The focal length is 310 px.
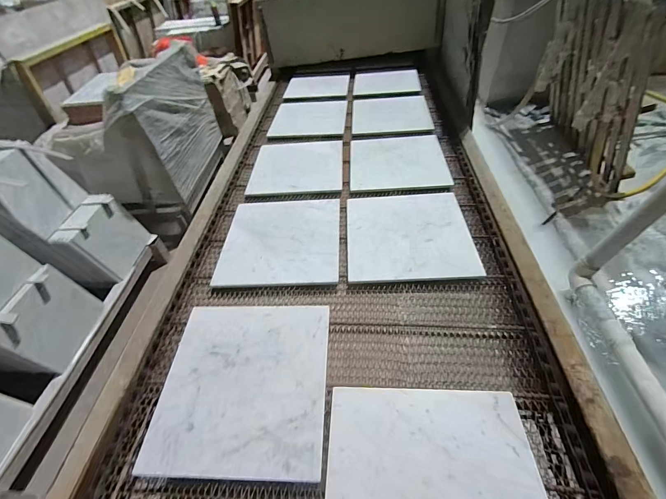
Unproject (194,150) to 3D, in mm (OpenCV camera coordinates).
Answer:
(-813, -583, 1842)

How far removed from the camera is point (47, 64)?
2.006 meters

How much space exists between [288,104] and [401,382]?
1.214m

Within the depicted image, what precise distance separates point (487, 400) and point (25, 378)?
149.1 cm

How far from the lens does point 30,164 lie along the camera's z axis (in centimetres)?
125.8

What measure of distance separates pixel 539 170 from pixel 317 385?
2.180 meters

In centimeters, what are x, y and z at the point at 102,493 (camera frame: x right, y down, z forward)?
(-36.4, 38.6, 49.6)

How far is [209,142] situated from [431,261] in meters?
1.773

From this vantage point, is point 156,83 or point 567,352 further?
point 156,83

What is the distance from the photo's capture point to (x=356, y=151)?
1.075 m

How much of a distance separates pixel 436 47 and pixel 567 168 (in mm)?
1181

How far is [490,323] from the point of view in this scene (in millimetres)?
622

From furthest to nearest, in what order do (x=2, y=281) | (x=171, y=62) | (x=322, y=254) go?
1. (x=171, y=62)
2. (x=2, y=281)
3. (x=322, y=254)

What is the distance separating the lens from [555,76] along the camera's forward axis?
2152 mm

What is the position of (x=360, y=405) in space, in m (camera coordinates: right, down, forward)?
(0.047, 0.263, 0.530)

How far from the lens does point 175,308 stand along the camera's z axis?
0.707 m

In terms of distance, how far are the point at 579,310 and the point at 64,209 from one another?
2.284 meters

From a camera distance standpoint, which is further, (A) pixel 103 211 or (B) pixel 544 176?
(B) pixel 544 176

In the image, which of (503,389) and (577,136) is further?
(577,136)

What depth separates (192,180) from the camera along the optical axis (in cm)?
181.1

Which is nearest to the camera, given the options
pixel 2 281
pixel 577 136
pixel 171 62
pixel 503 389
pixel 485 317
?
pixel 503 389

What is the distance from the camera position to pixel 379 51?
1.574 metres

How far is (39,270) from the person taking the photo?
3.887ft
